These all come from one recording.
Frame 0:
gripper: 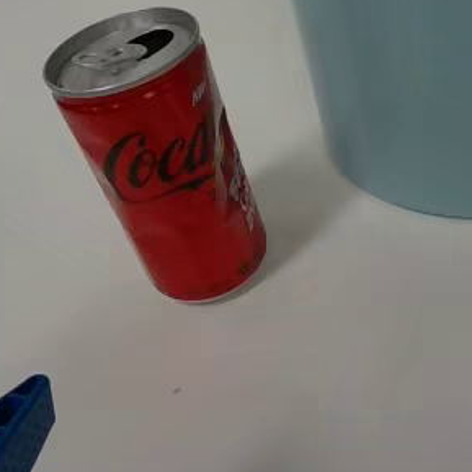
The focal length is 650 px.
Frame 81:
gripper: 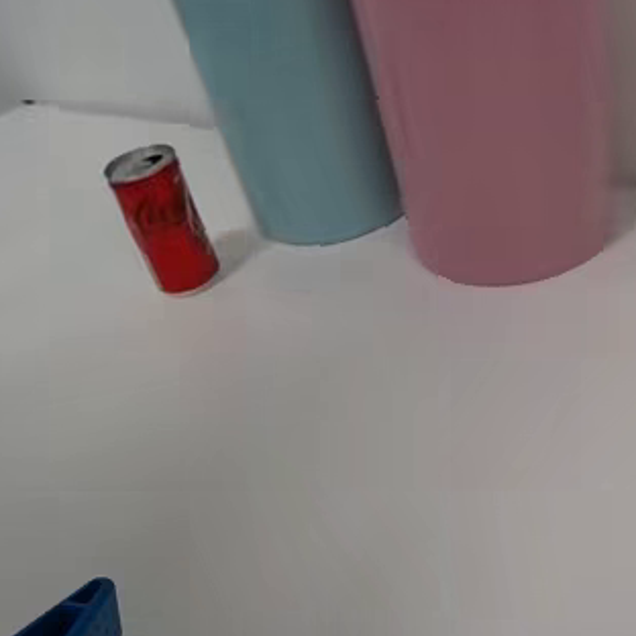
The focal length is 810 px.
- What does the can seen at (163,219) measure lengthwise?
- Estimated 4.5 inches.
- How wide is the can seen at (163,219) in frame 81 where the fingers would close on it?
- Maybe 2.0 inches.
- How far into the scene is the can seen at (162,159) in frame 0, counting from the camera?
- The depth is 8.2 inches.
